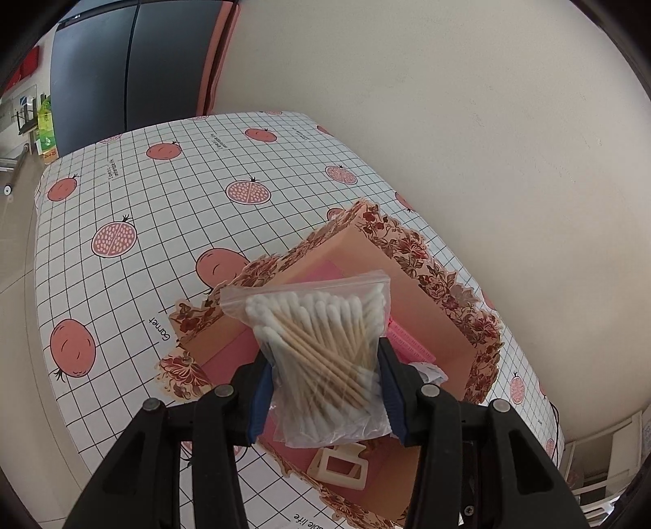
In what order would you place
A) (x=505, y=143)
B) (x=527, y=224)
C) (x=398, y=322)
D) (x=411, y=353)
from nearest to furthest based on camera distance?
1. (x=411, y=353)
2. (x=398, y=322)
3. (x=505, y=143)
4. (x=527, y=224)

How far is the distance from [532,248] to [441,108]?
37.3cm

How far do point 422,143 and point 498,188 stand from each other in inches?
8.24

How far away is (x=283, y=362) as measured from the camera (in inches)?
4.03

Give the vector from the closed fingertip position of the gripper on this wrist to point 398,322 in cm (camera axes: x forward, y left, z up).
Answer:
(18.3, -9.7, -2.0)

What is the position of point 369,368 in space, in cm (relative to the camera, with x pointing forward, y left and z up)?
(10.6, -2.0, -3.9)

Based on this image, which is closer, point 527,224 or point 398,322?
point 398,322

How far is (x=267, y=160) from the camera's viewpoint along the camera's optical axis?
0.427 meters

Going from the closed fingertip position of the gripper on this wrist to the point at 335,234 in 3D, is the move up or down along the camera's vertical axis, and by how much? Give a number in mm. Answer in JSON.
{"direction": "up", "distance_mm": 84}

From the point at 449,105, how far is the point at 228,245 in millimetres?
542

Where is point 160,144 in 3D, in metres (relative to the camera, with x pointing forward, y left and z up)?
(0.351, 0.314, 0.261)

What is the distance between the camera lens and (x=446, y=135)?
44.9 cm

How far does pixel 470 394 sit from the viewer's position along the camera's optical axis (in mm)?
208

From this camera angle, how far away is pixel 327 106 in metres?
0.632

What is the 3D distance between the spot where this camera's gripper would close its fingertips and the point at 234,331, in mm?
129

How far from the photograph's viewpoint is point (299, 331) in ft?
0.357

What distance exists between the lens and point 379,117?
544mm

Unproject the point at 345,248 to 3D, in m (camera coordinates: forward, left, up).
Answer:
(0.311, -0.027, 0.039)

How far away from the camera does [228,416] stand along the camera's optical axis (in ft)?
0.222

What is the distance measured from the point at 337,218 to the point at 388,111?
1.639 ft

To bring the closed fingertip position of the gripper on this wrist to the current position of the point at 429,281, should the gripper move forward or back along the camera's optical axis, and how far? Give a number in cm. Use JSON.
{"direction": "forward", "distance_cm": 13.6}

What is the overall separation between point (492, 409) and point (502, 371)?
443 millimetres

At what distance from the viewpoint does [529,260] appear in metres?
0.416

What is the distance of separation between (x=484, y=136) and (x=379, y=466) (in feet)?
2.000

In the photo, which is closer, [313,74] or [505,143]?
[505,143]

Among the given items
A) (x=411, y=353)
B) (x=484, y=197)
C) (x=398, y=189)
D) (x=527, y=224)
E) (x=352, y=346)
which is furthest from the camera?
(x=398, y=189)

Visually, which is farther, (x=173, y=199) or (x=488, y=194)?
(x=488, y=194)
